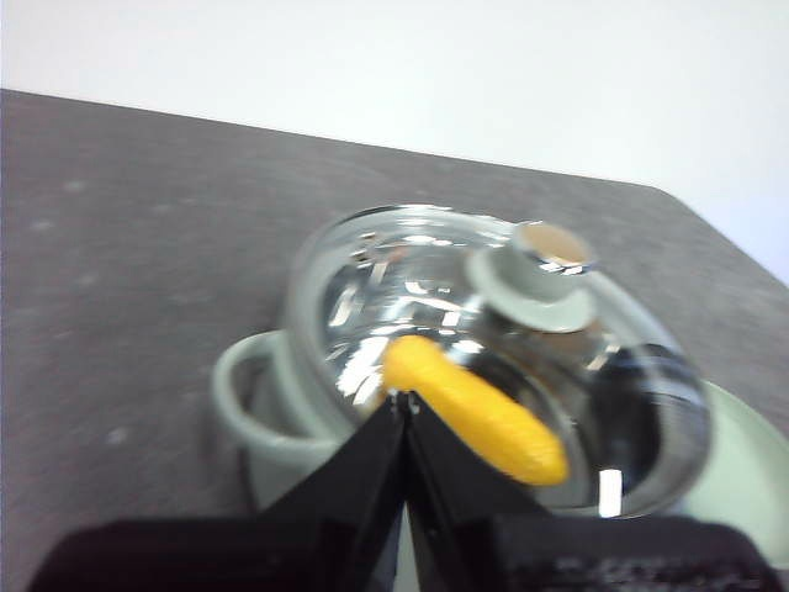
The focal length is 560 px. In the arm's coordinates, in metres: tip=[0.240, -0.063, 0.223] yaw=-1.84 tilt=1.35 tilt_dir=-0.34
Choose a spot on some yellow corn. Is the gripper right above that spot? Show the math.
Yellow corn: pixel (475, 411)
Spot straight below the gripper: below the picture
Offset right in the picture ≈ 0.081 m
Offset up in the picture ≈ 0.143 m
Picture right, in the arm's axes = (cos(yaw), sin(yaw)) = (cos(-1.84), sin(-1.84)) = (-0.266, -0.964)
Picture up, in the arm's axes = (-sin(yaw), cos(yaw)) = (0.964, -0.266)
Move = offset right * picture right + offset up * picture up = 0.081 * (-0.266, -0.964) + 0.143 * (0.964, -0.266) = (0.116, -0.116) m
Goal = tip + move = (0.240, -0.063) + (0.116, -0.116) = (0.356, -0.179) m
Length of the move = sqrt(0.116^2 + (-0.116)^2) = 0.164 m
Lined up (within 0.02 m)? 0.164 >= 0.02, so no
